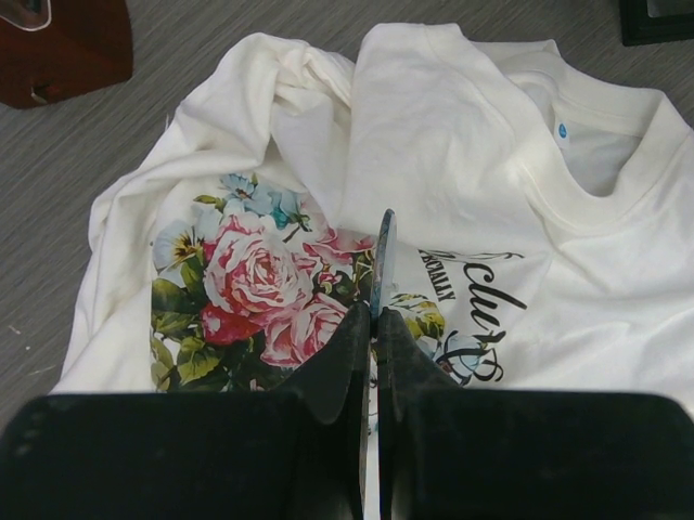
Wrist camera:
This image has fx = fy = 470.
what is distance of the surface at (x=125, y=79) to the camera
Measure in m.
0.355m
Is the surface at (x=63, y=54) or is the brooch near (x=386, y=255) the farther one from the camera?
the surface at (x=63, y=54)
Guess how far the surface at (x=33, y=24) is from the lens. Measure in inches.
11.6in
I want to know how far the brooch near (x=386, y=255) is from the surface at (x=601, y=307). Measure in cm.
19.8cm
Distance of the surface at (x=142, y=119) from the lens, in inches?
13.9in
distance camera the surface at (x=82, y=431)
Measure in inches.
1.3in
